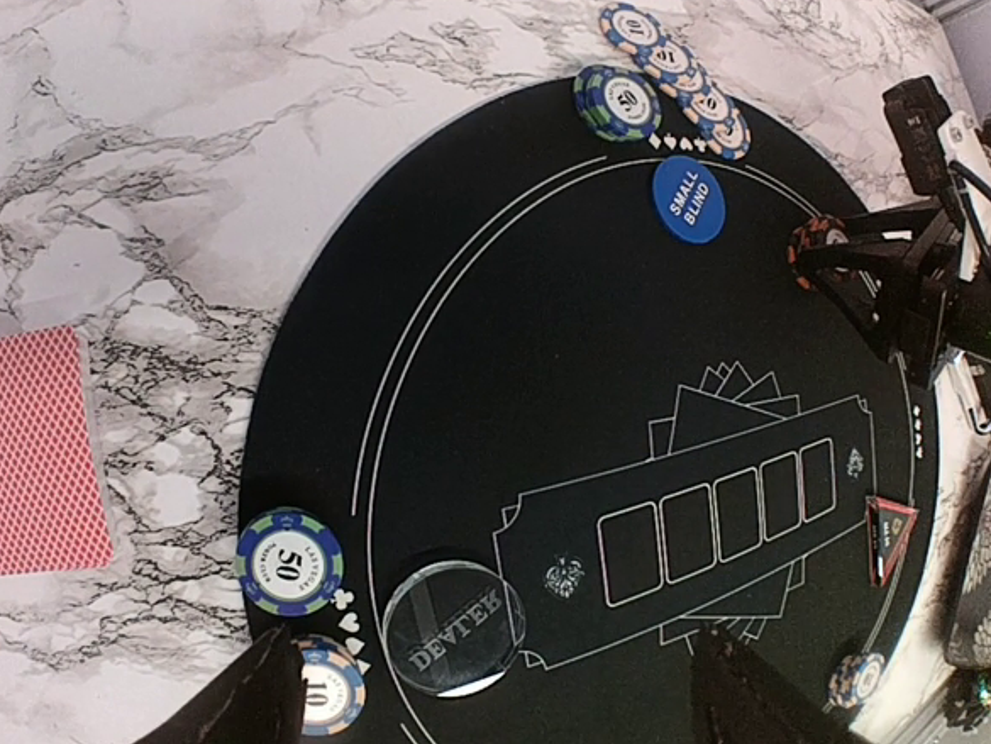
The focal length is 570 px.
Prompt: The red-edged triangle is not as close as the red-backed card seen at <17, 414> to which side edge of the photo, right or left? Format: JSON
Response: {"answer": "left"}

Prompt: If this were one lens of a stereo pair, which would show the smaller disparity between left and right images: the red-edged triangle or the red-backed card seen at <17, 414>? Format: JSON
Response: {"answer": "the red-edged triangle"}

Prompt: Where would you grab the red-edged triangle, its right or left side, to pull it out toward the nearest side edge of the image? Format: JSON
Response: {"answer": "right"}

